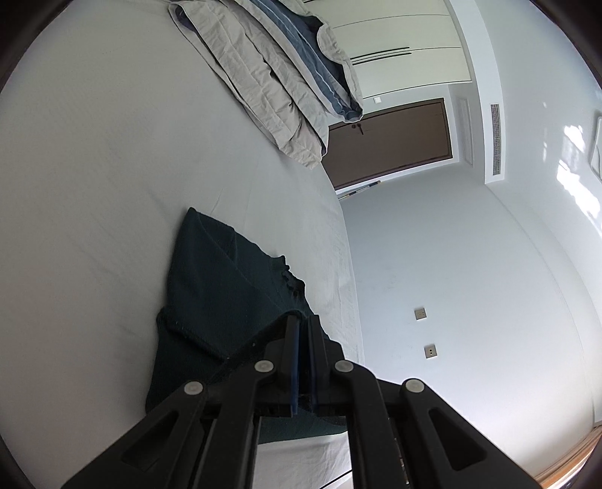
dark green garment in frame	Yep.
